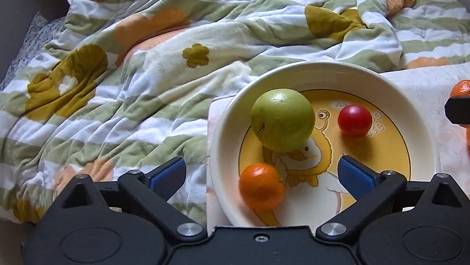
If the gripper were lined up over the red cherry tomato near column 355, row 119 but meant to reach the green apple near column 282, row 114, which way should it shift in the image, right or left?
left
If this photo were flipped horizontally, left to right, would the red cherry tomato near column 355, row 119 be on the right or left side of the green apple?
left
